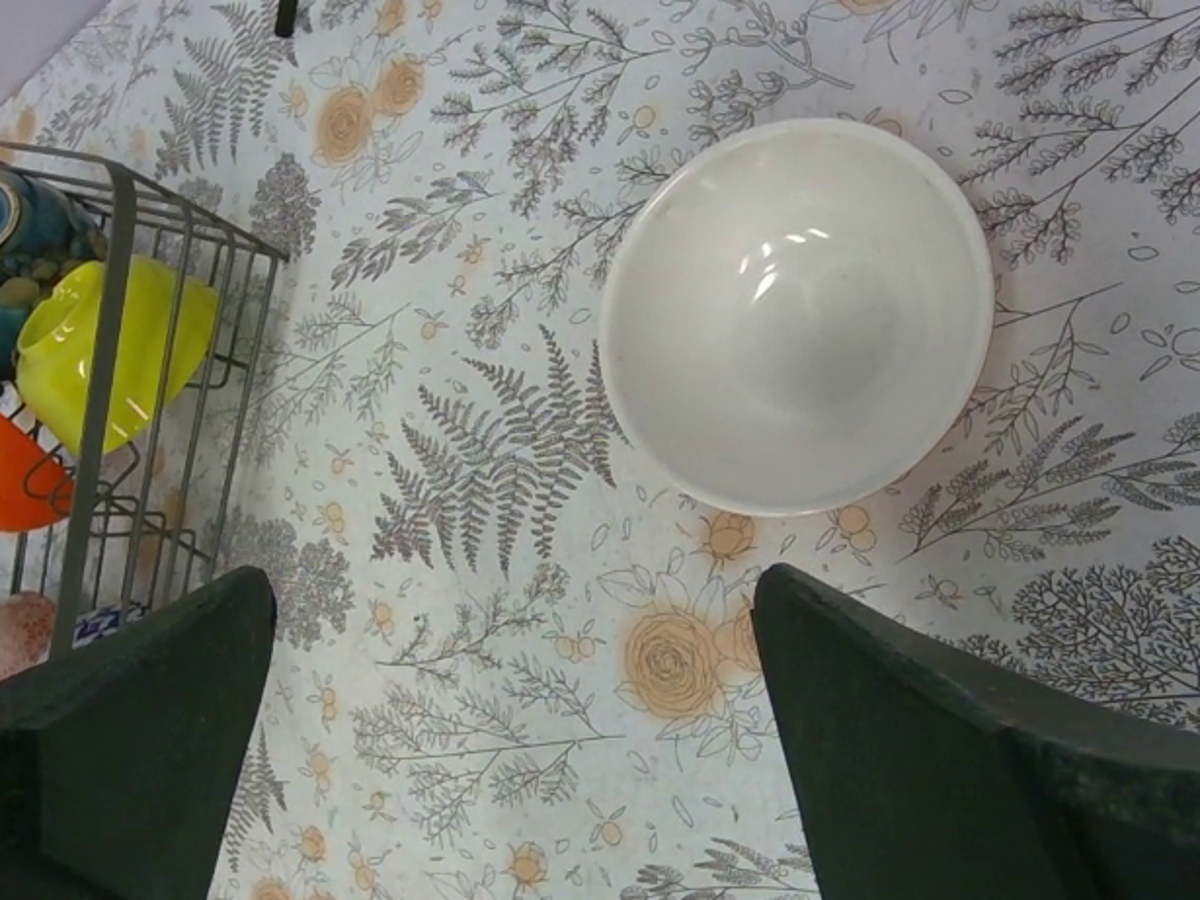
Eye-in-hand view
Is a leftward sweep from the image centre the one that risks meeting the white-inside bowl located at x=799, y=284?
no
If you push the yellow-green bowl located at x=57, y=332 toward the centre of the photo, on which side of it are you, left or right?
left
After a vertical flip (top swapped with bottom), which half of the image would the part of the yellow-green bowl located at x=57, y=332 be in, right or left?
left
